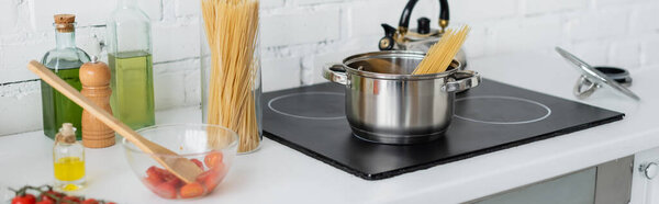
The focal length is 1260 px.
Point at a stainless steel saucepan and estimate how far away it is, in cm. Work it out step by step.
Location: (398, 95)
Edges: (323, 76), (476, 86)
Apparent size = sqrt((476 - 323)^2 + (86 - 76)^2) = 153 px
Real size ≈ 27.0 cm
Depth = focal length * real size / apparent size = 1260 * 27.0 / 153 = 222.4 cm
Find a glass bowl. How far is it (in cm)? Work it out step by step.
Location: (187, 147)
Edges: (131, 166), (236, 149)
Apparent size = sqrt((236 - 131)^2 + (166 - 149)^2) = 106 px
Real size ≈ 17.0 cm
Depth = focal length * real size / apparent size = 1260 * 17.0 / 106 = 202.1 cm
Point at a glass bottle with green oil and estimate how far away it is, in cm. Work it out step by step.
Location: (66, 71)
Edges: (53, 137), (67, 14)
Apparent size = sqrt((67 - 53)^2 + (137 - 14)^2) = 124 px
Real size ≈ 22.0 cm
Depth = focal length * real size / apparent size = 1260 * 22.0 / 124 = 223.5 cm
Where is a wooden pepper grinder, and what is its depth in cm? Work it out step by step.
Location: (101, 99)
Edges: (95, 56), (98, 147)
Apparent size = sqrt((98 - 95)^2 + (147 - 56)^2) = 91 px
Real size ≈ 15.9 cm
Depth = focal length * real size / apparent size = 1260 * 15.9 / 91 = 220.2 cm
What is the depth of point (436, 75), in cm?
218.3
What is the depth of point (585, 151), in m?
2.27
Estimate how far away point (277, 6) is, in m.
2.68
